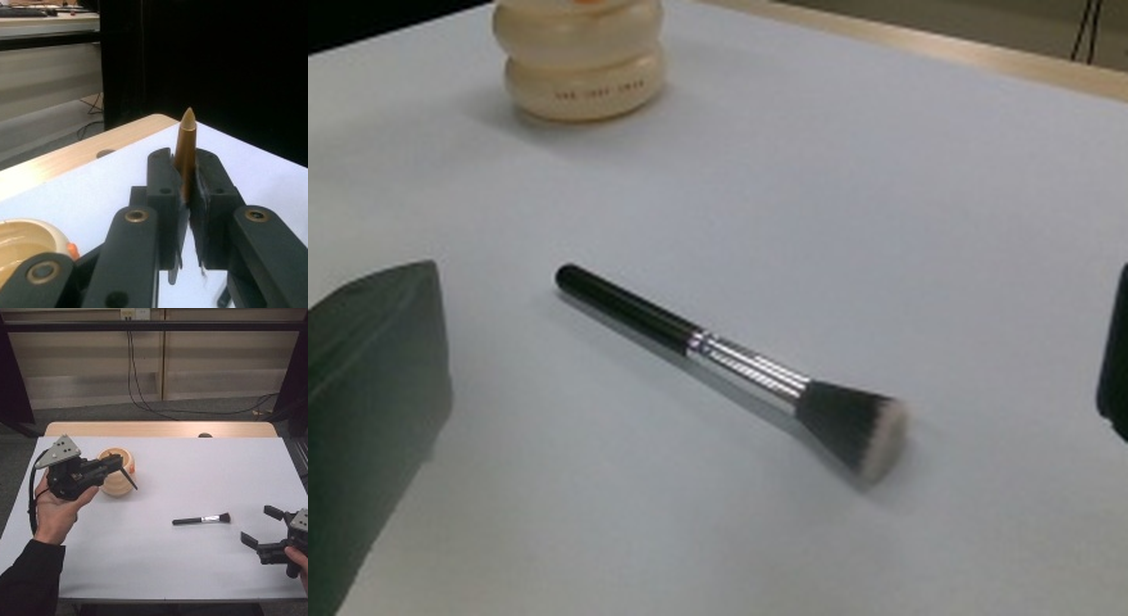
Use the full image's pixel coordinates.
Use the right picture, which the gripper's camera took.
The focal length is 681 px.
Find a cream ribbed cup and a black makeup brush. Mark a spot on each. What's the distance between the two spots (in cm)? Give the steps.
Cream ribbed cup: at (575, 20), depth: about 37.0 cm
Black makeup brush: at (738, 370), depth: about 22.4 cm
Gap in the image plane: about 18.3 cm
Depth gap = 37.0 - 22.4 = 14.6 cm
Distance = sqrt(gap in the image plane^2 + depth gap^2) = sqrt(18.3^2 + 14.6^2) = 23.4 cm
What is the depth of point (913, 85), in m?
0.43
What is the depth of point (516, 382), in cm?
23.8
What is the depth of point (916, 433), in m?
0.21
